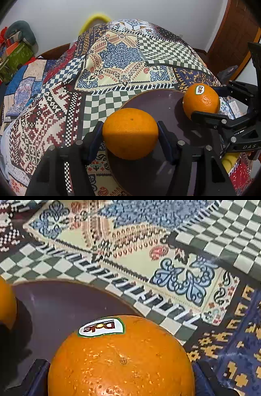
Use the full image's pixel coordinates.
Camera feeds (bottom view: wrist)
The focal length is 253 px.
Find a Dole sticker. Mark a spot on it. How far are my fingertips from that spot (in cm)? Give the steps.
Where the fingertips would meet: at (121, 372), depth: about 12.9 cm
Dole sticker: at (101, 327), depth: about 10.4 cm
Ahead = object depth - fingertip depth = 10.4 - 12.9 = -2.5 cm
Right of the fingertips: about -0.8 cm
Down from the fingertips: about -2.6 cm
Straight-line distance = sqrt(ahead^2 + right^2 + down^2) = sqrt((-2.5)^2 + (-0.8)^2 + (-2.6)^2) = 3.7 cm
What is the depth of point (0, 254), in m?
0.252
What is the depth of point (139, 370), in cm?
8.8
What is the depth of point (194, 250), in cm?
21.3
